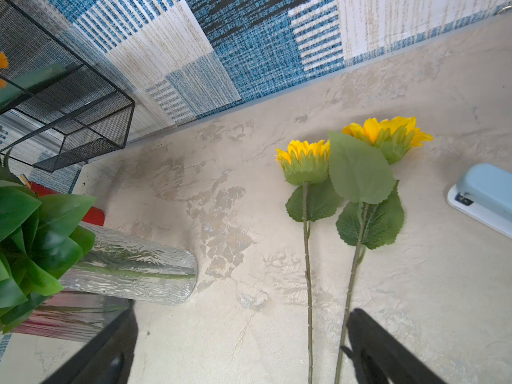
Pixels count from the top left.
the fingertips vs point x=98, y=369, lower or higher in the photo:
higher
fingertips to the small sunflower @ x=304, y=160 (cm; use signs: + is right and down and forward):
+8, +0, +21
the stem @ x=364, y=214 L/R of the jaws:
right
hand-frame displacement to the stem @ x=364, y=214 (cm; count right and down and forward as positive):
+14, +5, +17
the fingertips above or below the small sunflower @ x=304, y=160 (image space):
below
